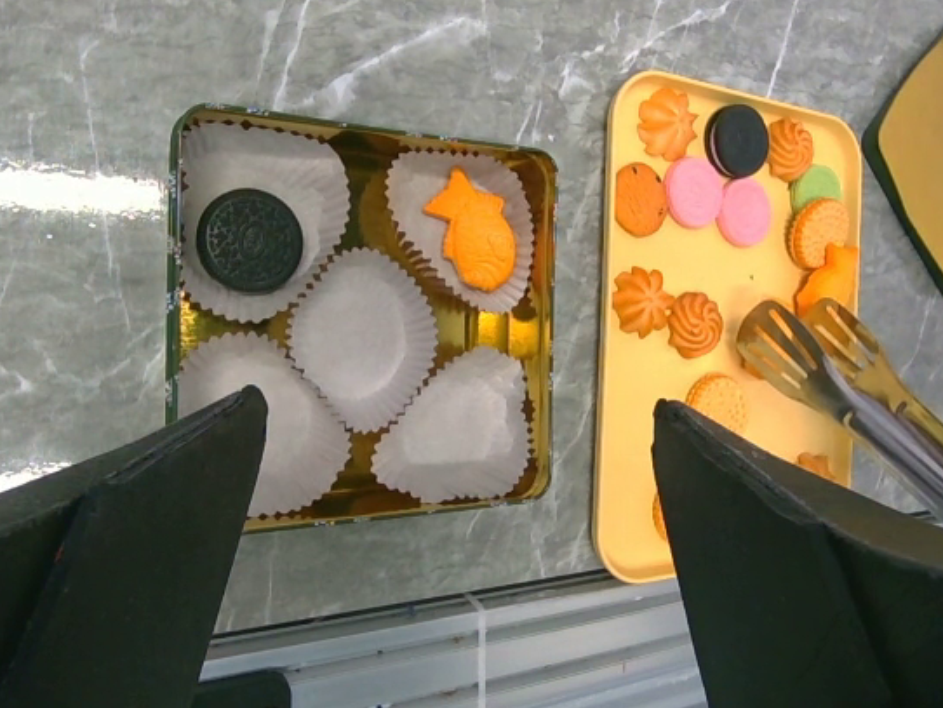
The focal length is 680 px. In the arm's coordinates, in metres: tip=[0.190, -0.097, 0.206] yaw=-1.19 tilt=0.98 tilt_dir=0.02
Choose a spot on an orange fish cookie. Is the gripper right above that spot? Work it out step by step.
Orange fish cookie: pixel (479, 242)
Going straight down, the gripper lands at: (290, 371)
Offset right in the image ≈ 0.092 m
Offset up in the image ≈ 0.063 m
Image right, in the arm's axes = (cos(yaw), sin(yaw)) = (cos(-1.19), sin(-1.19)) = (0.372, -0.928)
Image up, in the arm's axes = (-sin(yaw), cos(yaw)) = (0.928, 0.372)
Move = offset right · image right + offset up · image up = 0.092 · (0.372, -0.928) + 0.063 · (0.928, 0.372) = (0.093, -0.062) m
New position = tip + move = (0.190, -0.097) + (0.093, -0.062) = (0.283, -0.159) m
Length of the move = √(0.093² + (-0.062)²) = 0.112 m
Lined up (within 0.02 m)? 0.112 ≥ 0.02, so no
